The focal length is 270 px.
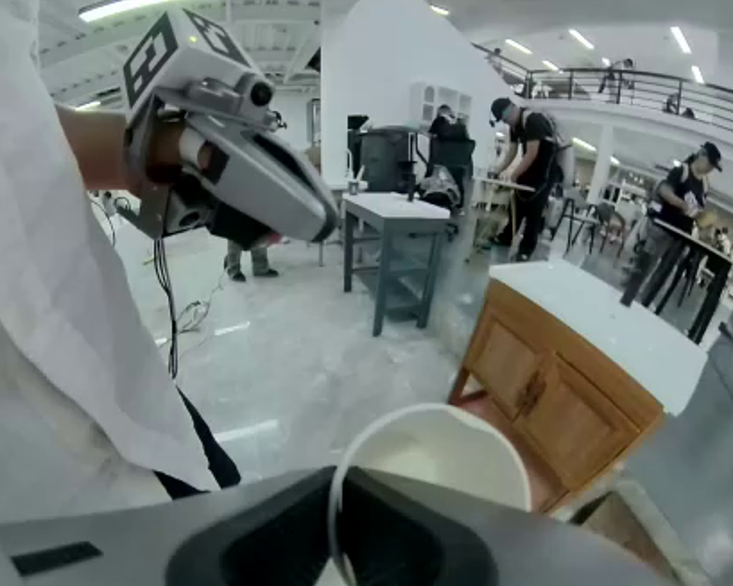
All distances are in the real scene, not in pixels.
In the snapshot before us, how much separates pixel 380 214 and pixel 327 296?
3.037 ft

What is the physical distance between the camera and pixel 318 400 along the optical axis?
1238mm

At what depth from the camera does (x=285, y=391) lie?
1.27m

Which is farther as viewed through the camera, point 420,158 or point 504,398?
point 420,158

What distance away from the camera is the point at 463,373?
1.01 meters

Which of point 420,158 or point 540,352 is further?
point 420,158

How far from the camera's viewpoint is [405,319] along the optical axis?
1936 millimetres

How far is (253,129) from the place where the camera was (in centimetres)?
15.4

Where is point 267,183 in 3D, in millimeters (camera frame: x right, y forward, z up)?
(-47, 124, 54)

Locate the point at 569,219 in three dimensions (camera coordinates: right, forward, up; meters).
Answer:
(2.742, 3.268, 1.060)

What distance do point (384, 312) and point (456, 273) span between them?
0.86 metres

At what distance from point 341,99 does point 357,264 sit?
6.863 feet

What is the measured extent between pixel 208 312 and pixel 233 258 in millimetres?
651

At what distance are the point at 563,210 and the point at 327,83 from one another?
3.34m

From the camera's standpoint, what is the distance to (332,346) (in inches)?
63.50

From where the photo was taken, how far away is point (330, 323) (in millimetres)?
1822

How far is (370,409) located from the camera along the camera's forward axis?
1.22 metres

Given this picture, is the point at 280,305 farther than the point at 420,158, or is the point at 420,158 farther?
the point at 420,158

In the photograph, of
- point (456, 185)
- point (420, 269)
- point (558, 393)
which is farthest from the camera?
point (456, 185)

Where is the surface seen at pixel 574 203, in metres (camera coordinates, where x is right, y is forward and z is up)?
(2.749, 3.143, 1.252)

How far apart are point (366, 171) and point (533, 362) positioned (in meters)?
2.87

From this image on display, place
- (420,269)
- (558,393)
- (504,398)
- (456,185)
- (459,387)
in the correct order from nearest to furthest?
(558,393) < (504,398) < (459,387) < (420,269) < (456,185)

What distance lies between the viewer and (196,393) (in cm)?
118.1
